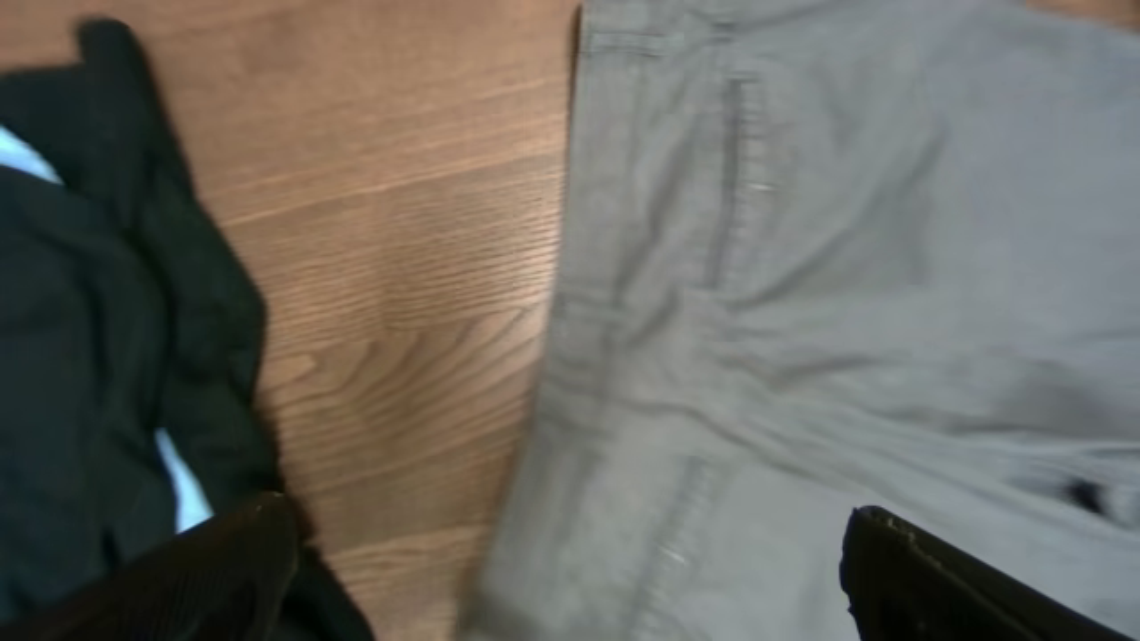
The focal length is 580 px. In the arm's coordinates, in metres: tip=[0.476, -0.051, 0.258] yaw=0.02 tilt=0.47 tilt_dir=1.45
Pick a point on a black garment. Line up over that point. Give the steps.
Black garment: at (132, 310)
Where the gripper would land: (539, 377)
Gap right in the image ≈ -0.220 m
Gap up in the image ≈ 0.038 m
Image right, in the arm's axes = (cos(yaw), sin(yaw)) = (cos(0.02), sin(0.02)) = (1.000, 0.020)
Image up, in the arm's axes = (-sin(yaw), cos(yaw)) = (-0.020, 1.000)
Move = gap right * image right + gap up * image up = -0.220 * (1.000, 0.020) + 0.038 * (-0.020, 1.000) = (-0.221, 0.034) m
Target = tip + move = (0.476, -0.051) + (-0.221, 0.034) = (0.255, -0.017) m
Distance to move = sqrt((-0.221)^2 + 0.034^2) = 0.224 m
Lined up before the move (within 0.02 m)? 0.224 >= 0.02, so no
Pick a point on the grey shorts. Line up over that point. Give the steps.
Grey shorts: at (845, 319)
Where the gripper would land: (539, 377)
Gap right in the image ≈ 0.197 m
Gap up in the image ≈ 0.039 m
Image right, in the arm's axes = (cos(yaw), sin(yaw)) = (cos(0.02), sin(0.02)) = (1.000, 0.020)
Image up, in the arm's axes = (-sin(yaw), cos(yaw)) = (-0.020, 1.000)
Move = gap right * image right + gap up * image up = 0.197 * (1.000, 0.020) + 0.039 * (-0.020, 1.000) = (0.196, 0.043) m
Target = tip + move = (0.476, -0.051) + (0.196, 0.043) = (0.672, -0.008) m
Distance to move = sqrt(0.196^2 + 0.043^2) = 0.201 m
Lined up before the move (within 0.02 m)? 0.201 >= 0.02, so no
